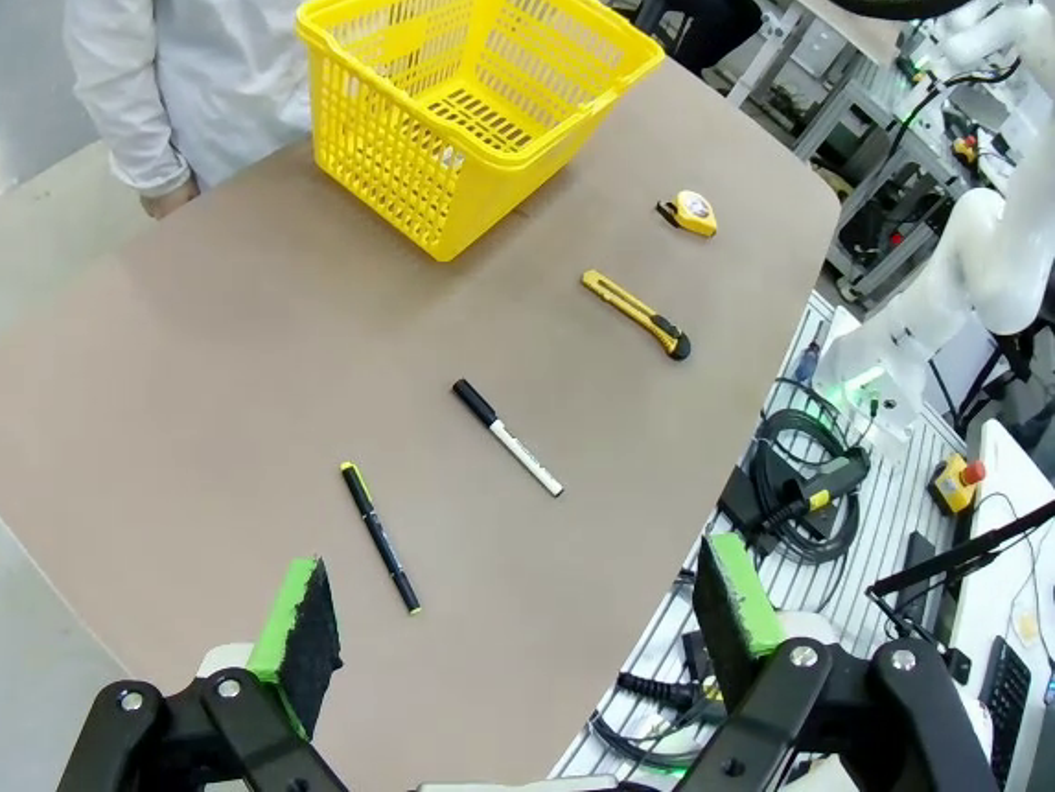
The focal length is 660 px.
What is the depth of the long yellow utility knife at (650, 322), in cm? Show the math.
Actual span ~ 14.4 cm
Edge pixels: (588, 271), (688, 353)
Span in the image = sqrt((688 - 588)**2 + (353 - 271)**2) = 129 px
Depth = focal length * actual span / span in the image = 660 * 14.4 / 129 = 73.7 cm
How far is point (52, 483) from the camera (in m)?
0.46
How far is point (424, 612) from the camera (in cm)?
50.7
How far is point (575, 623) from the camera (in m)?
0.54
